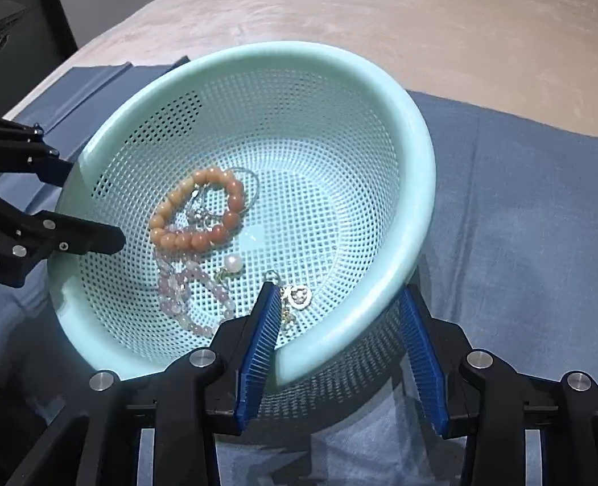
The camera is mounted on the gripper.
the basket at pixel (415, 145) / the blue cloth at pixel (592, 254) distance: 15.8 cm
the spot at (383, 408) / the spot at (58, 177) distance: 23.6 cm
the spot at (245, 382) / the spot at (565, 88) distance: 42.0 cm
the spot at (555, 145) / the spot at (227, 363) distance: 29.5 cm
